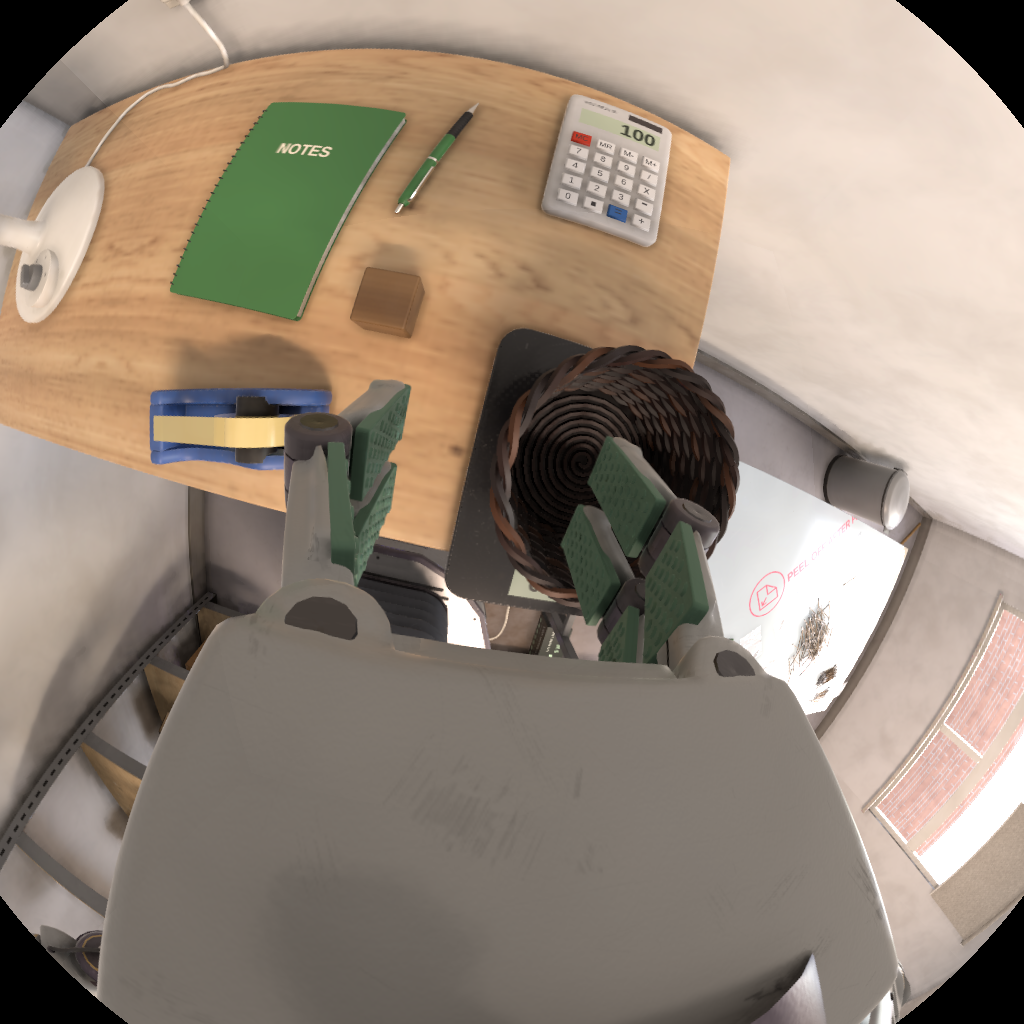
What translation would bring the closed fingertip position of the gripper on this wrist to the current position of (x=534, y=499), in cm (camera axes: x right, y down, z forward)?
(2.3, -0.2, 16.1)

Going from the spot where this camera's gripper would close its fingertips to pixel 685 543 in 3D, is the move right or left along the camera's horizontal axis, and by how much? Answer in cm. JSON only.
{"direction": "right", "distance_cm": 4.5}

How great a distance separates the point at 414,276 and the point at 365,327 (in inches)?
2.14

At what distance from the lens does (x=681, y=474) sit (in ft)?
0.838

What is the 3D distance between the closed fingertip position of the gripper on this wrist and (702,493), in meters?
0.169

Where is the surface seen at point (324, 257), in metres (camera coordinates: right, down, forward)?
(-0.146, -0.199, 0.231)

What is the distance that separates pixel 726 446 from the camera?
20.5 cm

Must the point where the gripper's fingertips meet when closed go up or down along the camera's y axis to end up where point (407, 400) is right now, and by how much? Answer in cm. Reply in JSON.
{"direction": "up", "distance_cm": 2.9}

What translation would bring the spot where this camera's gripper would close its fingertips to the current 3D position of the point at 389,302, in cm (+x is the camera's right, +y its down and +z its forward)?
(-7.5, -13.1, 9.2)

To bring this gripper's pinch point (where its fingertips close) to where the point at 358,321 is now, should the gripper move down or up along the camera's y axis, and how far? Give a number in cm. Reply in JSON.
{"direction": "up", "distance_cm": 12.0}

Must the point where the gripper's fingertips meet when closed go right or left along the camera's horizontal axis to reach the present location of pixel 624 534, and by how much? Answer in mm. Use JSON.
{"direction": "right", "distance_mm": 39}

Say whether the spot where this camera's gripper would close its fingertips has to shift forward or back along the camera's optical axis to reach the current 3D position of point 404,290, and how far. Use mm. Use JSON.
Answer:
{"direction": "forward", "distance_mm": 91}

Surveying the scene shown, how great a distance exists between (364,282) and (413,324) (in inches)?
2.01

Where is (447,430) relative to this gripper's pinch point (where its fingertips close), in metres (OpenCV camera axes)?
(-0.044, -0.056, 0.161)

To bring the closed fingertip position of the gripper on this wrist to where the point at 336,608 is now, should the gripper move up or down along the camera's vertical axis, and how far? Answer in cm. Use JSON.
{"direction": "down", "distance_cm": 1.8}

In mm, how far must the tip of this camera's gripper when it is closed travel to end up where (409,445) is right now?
182

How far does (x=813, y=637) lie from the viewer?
73.6 cm

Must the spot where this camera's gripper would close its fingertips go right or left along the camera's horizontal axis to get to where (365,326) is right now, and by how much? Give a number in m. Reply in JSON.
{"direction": "left", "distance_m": 0.099}

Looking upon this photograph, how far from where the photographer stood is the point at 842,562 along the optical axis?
70.0 centimetres

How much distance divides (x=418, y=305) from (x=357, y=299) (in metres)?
0.048
